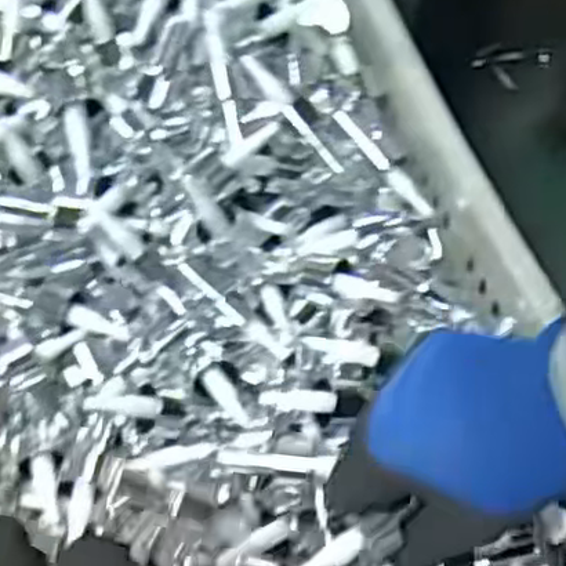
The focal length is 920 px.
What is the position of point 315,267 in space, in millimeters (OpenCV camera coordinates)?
(19, -9, 541)

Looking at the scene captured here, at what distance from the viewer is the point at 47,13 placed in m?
0.595

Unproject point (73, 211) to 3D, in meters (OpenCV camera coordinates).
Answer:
(-0.122, -0.041, 0.541)

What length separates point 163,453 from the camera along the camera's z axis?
533 mm

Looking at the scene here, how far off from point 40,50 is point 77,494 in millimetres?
273

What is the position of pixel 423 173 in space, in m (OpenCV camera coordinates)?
(0.090, -0.070, 0.588)

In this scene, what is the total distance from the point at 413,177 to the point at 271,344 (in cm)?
14.2

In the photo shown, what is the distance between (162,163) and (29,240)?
92 mm

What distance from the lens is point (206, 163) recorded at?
0.543 metres

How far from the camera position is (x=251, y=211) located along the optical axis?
582mm

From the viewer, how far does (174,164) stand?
0.560 m

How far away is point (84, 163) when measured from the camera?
0.577 m

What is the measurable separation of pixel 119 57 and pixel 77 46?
0.094 ft

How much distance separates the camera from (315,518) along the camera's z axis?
20.35 inches

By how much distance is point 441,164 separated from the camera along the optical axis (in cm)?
55.8

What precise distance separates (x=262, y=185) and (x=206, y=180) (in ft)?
0.163

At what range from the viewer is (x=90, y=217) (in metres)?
0.534
